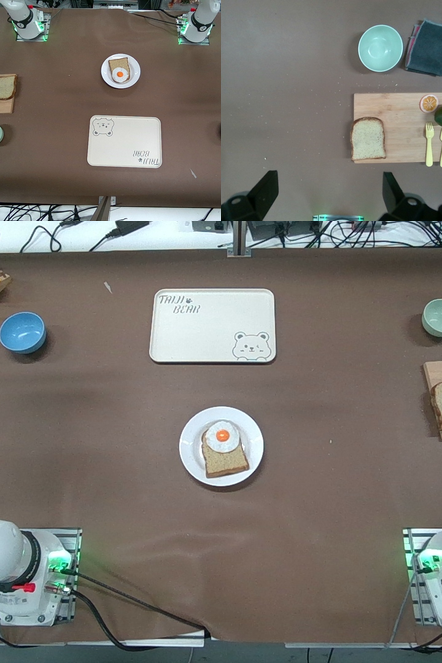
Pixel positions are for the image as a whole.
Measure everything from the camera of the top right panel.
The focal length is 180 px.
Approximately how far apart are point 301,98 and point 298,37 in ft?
0.587

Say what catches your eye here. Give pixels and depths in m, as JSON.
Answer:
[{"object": "plain tan slice", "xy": [368, 138], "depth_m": 0.557}]

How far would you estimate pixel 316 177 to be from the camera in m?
0.639

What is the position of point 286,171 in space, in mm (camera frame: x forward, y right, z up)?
(641, -160, -216)

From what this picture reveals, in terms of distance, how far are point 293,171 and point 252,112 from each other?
0.246 metres

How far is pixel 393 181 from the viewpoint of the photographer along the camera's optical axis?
0.125m

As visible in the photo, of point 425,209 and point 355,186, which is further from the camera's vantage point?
point 355,186

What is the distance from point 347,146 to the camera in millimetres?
604

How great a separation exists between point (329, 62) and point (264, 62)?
19.6 centimetres

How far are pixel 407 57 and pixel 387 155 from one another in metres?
0.323

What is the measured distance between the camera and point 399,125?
1.838 ft

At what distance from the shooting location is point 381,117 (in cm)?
55.7

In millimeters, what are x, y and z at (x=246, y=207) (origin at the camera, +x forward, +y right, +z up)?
(104, -48, -56)

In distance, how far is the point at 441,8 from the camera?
0.480m

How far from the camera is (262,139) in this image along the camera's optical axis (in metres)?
0.615

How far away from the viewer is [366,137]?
55.7 cm

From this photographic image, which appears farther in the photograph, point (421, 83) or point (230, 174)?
point (230, 174)

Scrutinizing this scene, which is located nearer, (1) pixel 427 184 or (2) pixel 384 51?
(2) pixel 384 51
